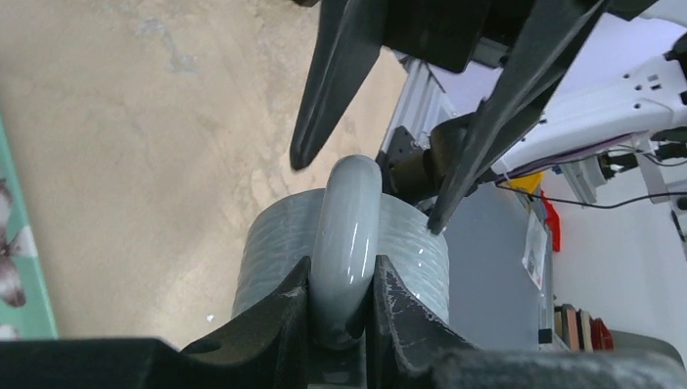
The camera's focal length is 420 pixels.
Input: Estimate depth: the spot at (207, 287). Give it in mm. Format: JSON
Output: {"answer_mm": 351}
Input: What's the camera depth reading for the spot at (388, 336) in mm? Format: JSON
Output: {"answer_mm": 81}
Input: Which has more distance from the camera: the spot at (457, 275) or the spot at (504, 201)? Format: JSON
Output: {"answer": "spot at (504, 201)"}
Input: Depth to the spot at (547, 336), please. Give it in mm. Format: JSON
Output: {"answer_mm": 788}
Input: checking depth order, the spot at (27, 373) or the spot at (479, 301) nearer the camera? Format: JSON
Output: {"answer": "spot at (27, 373)"}
